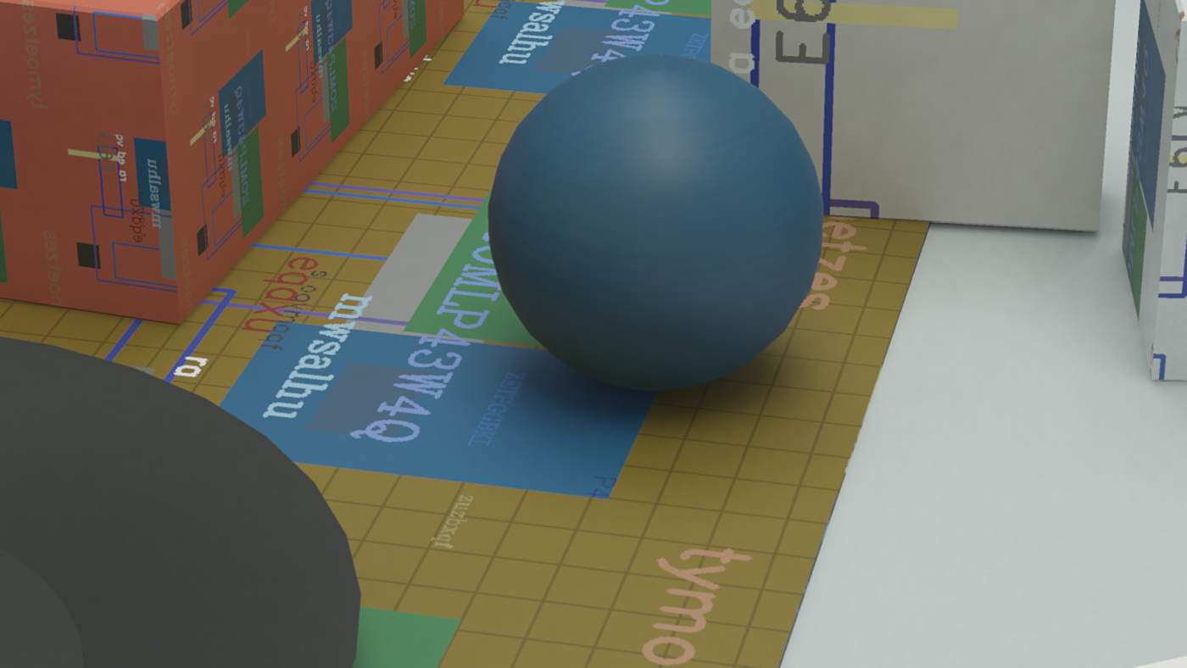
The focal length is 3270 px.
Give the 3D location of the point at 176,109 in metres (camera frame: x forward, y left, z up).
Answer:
(0.666, 0.085, 0.046)

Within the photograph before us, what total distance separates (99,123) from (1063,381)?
7.99 inches

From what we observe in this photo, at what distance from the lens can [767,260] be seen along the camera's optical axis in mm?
625

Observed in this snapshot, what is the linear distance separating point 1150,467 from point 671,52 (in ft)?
0.723

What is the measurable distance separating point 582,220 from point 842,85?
0.112 meters

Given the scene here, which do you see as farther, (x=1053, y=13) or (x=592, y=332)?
(x=1053, y=13)

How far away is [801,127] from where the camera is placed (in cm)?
71.8

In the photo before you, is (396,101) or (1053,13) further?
(396,101)

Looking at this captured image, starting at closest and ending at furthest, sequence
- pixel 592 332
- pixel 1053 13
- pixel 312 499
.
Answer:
pixel 312 499
pixel 592 332
pixel 1053 13

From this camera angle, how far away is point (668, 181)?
617 millimetres

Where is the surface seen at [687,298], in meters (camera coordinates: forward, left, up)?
(0.621, -0.018, 0.007)

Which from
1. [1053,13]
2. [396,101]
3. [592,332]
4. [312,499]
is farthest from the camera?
[396,101]

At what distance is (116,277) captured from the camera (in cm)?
68.3

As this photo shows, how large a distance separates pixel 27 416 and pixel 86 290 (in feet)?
0.219

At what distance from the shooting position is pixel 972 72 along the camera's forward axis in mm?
706

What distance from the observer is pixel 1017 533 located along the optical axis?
0.611 m

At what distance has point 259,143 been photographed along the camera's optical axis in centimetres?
71.1

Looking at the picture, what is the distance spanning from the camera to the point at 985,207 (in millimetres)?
720

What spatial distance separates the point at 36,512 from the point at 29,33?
0.363 feet

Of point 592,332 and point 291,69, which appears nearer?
point 592,332

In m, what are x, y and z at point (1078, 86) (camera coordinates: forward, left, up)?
(0.704, -0.104, 0.053)

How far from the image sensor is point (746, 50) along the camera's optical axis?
0.711 metres

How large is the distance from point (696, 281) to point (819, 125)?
108mm
